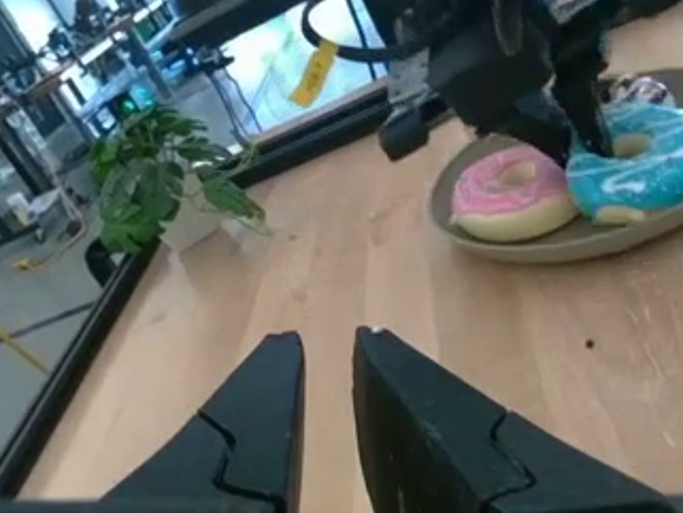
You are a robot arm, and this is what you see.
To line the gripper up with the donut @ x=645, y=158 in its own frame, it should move 7.7 inches to the right and 1.4 inches down.
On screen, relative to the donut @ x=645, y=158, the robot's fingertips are lower.
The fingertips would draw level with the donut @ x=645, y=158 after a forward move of 10.2 inches.
